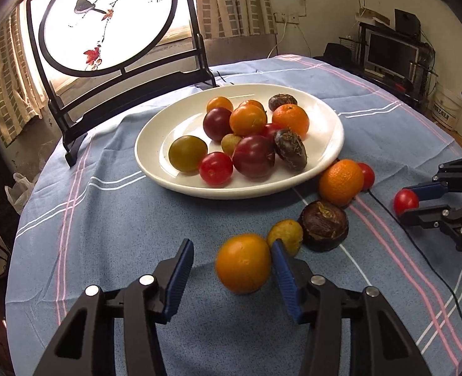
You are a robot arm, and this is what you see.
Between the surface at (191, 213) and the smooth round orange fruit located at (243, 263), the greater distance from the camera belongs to the surface at (191, 213).
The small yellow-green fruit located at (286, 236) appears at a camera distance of 0.122 metres.
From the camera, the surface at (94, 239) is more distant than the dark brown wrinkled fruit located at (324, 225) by 0.025 metres.
